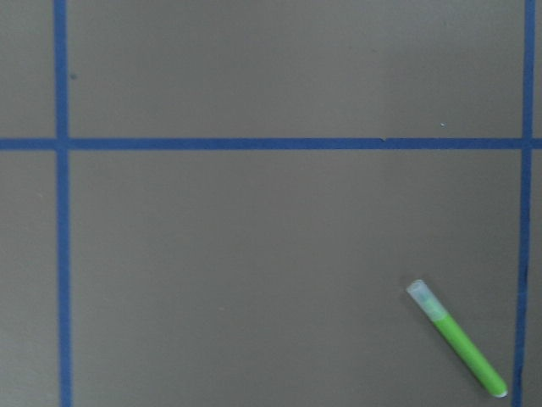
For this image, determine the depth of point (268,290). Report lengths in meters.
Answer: Around 0.344 m.
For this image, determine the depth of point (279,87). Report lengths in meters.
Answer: Around 0.335 m.
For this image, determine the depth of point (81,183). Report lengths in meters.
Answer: Around 0.326 m.
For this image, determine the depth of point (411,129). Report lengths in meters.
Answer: Around 0.347 m.
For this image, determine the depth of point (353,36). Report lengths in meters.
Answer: Around 0.338 m.
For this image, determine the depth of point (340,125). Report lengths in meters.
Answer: Around 0.341 m.
